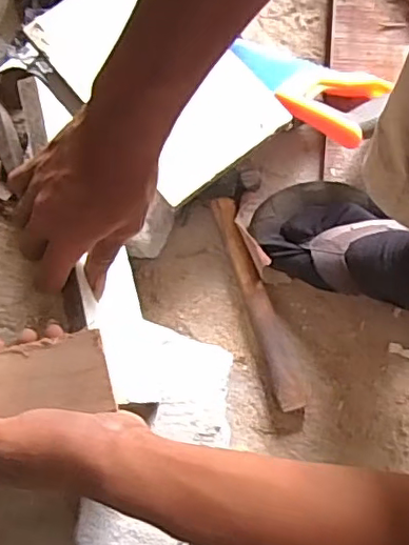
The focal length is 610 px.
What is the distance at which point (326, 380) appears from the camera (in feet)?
2.01

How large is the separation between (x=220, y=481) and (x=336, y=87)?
1.519 ft

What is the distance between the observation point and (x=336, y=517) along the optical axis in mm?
299

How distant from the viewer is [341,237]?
0.59 metres

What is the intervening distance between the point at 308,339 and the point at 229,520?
0.33 metres

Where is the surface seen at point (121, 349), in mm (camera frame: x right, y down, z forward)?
(-74, 69, 543)

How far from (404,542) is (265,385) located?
0.33 meters

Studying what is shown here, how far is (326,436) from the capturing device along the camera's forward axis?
0.60m

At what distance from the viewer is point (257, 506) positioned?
12.30 inches

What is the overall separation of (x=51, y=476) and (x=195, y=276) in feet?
1.06

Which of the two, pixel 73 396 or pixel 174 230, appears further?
pixel 174 230

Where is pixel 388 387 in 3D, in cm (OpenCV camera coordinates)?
(18.1, 11.3, 61.7)

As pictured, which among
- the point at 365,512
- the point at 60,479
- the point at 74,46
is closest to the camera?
the point at 365,512

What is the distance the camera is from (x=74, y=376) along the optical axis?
376 mm

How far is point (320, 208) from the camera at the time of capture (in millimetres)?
618

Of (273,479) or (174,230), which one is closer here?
(273,479)

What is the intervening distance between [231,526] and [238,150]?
0.37m

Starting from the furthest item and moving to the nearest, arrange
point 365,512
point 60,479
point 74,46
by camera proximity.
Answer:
point 74,46 > point 60,479 > point 365,512

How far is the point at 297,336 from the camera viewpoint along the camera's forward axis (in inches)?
24.47

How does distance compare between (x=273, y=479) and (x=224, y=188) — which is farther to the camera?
(x=224, y=188)

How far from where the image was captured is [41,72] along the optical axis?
649 millimetres

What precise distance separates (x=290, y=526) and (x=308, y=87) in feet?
1.49

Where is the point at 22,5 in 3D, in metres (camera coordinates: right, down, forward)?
(-0.214, -0.314, 0.694)
